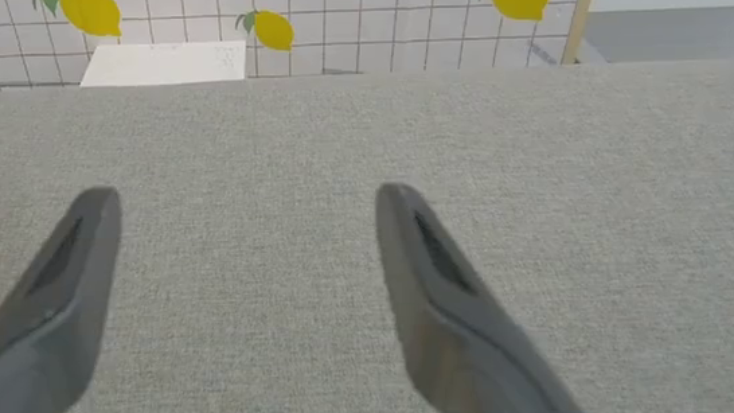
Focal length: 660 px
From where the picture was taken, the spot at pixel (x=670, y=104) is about 16.4 inches away.
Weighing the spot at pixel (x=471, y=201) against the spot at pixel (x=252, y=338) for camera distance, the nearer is the spot at pixel (x=252, y=338).
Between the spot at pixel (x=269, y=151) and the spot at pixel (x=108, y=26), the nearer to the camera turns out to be the spot at pixel (x=269, y=151).
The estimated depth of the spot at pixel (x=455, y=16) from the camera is 36.9 inches.
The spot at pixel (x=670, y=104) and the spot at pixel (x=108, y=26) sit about 28.2 inches from each other.
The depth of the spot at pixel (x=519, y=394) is 3.6 inches.
